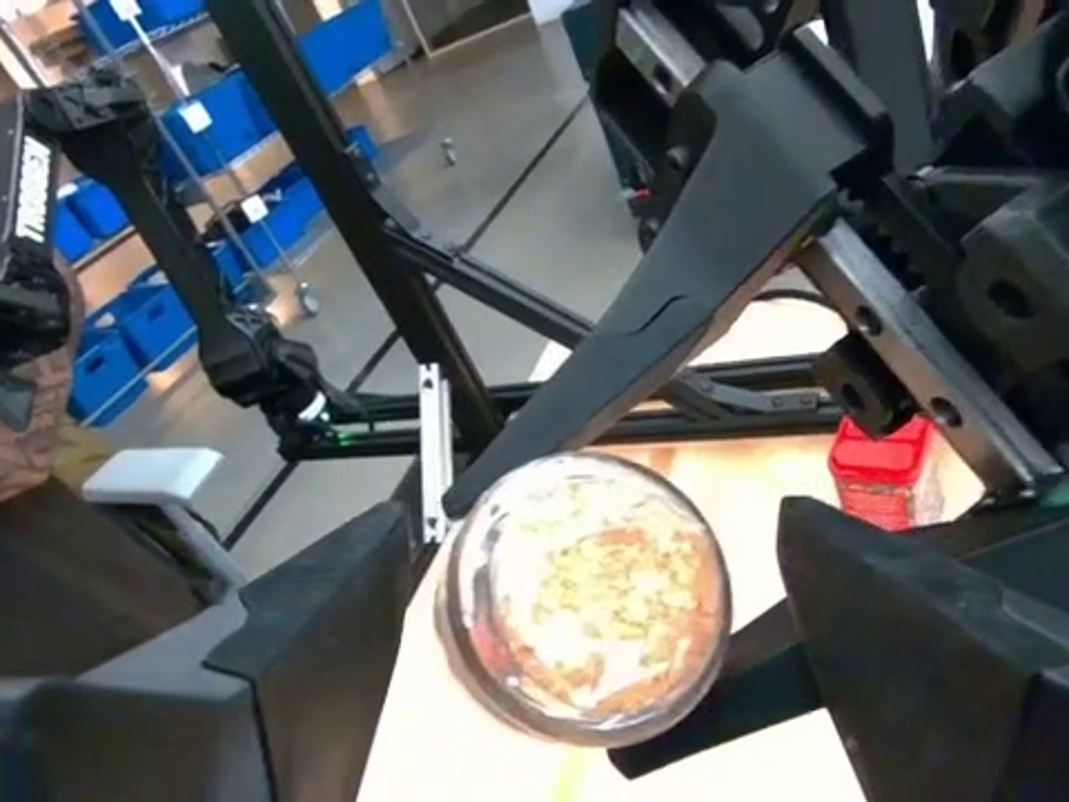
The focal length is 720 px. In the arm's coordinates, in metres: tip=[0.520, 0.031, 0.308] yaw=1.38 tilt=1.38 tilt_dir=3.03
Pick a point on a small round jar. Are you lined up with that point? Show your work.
Small round jar: at (584, 589)
Where the gripper would land, going straight down: (594, 523)
Offset right in the picture ≈ 0.002 m
Offset up in the picture ≈ -0.027 m
Picture right, in the arm's axes = (cos(yaw), sin(yaw)) = (cos(1.38), sin(1.38)) = (0.190, 0.982)
Picture up, in the arm's axes = (-sin(yaw), cos(yaw)) = (-0.982, 0.190)
Move = offset right × picture right + offset up × picture up = 0.002 × (0.190, 0.982) + (-0.027) × (-0.982, 0.190) = (0.027, -0.003) m
Target = tip + move = (0.520, 0.031) + (0.027, -0.003) = (0.547, 0.028) m
Distance to move = √(0.027² + (-0.003)²) = 0.027 m
Lined up (within 0.02 m)? 0.027 ≥ 0.02, so no
